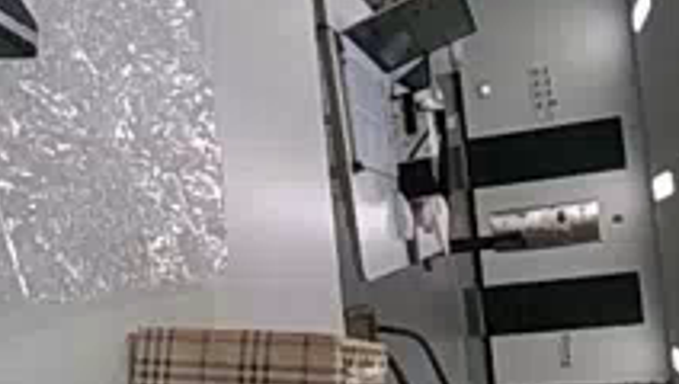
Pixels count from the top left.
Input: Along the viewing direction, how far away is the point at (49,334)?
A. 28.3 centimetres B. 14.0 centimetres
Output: A
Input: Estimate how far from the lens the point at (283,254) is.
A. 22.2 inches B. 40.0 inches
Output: A
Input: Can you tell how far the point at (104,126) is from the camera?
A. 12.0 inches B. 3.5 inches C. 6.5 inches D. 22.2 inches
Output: A
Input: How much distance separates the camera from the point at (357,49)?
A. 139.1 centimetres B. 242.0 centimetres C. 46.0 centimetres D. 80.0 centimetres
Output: A
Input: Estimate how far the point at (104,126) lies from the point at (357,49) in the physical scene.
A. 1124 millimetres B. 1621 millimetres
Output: A
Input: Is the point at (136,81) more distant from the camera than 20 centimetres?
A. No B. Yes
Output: B
